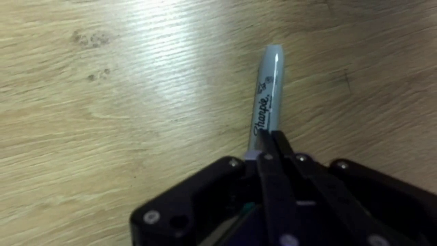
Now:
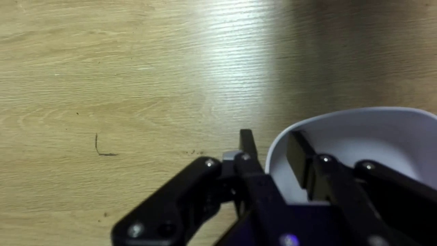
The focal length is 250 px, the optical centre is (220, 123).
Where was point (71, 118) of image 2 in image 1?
out of view
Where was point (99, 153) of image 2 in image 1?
out of view
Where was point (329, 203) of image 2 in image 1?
on the gripper
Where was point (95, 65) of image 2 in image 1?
out of view
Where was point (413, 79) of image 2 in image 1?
out of view
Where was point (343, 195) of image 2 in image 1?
on the gripper
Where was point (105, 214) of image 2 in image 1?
out of view
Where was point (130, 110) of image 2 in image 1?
out of view
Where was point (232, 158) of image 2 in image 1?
on the gripper
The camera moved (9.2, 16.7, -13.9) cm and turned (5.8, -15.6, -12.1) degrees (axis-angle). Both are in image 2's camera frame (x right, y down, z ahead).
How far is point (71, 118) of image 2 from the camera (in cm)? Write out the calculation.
Match in image 1: out of view, so can't triangulate
Depth by eye ≈ 32.2 cm
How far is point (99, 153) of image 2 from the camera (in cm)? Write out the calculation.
Match in image 1: out of view, so can't triangulate
Depth by eye ≈ 31.2 cm
